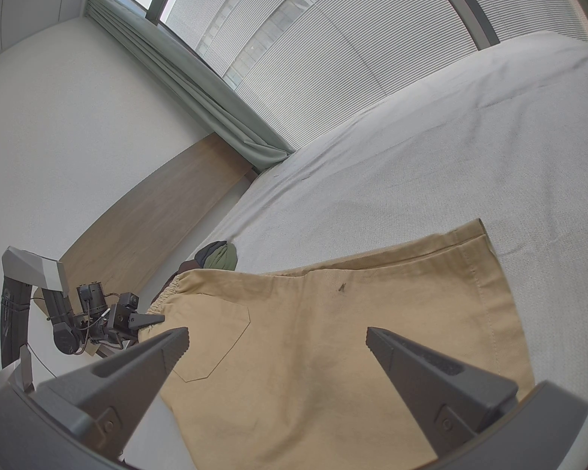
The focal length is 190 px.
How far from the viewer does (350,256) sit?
8.58 inches

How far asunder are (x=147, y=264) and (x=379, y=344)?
101.9 cm

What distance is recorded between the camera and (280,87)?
1.004m

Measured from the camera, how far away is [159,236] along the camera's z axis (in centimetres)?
84.7

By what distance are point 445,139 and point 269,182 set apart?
76.2 cm

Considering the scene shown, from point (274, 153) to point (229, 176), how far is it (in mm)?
336

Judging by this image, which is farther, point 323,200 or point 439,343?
point 323,200

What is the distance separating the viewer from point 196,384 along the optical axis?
0.171 m

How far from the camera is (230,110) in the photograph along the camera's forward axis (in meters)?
1.055

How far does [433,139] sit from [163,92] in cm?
165.9

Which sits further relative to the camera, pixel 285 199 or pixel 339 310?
pixel 285 199

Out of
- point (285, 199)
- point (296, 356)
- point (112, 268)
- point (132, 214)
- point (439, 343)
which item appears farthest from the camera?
point (132, 214)

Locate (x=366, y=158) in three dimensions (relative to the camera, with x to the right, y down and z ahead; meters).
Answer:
(0.161, -0.166, 0.399)

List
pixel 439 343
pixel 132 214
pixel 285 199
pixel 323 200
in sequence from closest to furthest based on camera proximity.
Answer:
pixel 439 343 → pixel 323 200 → pixel 285 199 → pixel 132 214

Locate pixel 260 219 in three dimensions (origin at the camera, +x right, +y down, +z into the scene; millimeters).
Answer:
(-100, -47, 574)

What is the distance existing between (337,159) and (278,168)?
631 mm

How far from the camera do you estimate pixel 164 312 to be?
0.279 meters

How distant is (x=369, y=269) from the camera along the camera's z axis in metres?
0.190

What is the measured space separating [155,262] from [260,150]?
908 millimetres

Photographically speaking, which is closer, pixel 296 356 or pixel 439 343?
pixel 439 343

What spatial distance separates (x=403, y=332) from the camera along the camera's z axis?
129 millimetres

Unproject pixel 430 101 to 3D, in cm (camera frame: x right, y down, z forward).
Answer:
(36.8, -34.6, 39.2)

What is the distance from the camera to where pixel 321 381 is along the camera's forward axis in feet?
0.443
